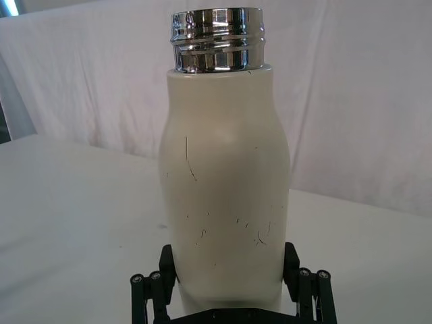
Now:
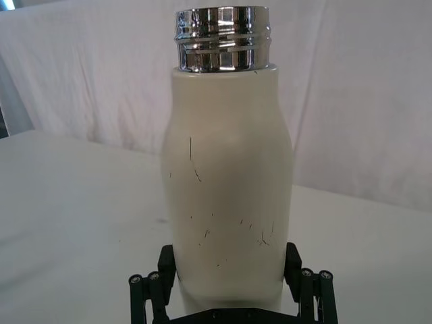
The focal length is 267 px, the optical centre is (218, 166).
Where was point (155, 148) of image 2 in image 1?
[156, 152]
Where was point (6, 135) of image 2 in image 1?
[8, 139]
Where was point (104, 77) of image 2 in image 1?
[105, 81]
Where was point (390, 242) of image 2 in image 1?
[392, 248]
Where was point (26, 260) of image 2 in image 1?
[25, 265]
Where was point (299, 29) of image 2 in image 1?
[299, 34]
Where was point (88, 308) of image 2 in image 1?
[86, 313]
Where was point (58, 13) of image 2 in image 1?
[61, 18]
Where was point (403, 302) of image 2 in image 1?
[406, 309]
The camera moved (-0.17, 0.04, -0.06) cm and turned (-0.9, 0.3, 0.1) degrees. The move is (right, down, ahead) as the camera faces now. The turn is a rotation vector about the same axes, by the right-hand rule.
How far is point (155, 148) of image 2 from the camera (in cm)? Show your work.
Same point in image 1: (156, 152)
Lens distortion: small
Corrected for the turn = (156, 152) rotated by (0.9, -0.3, -0.1) degrees = (154, 148)
Parallax in x = 154 - 155 = -1 px, too small to triangulate
Depth ≈ 63.0 cm
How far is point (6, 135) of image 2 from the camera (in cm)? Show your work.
Same point in image 1: (8, 139)
Lens distortion: small
Corrected for the turn = (8, 139) rotated by (0.9, -0.3, -0.1) degrees = (5, 135)
Parallax in x = 5 - 6 = -1 px, too small to triangulate
Depth ≈ 87.4 cm
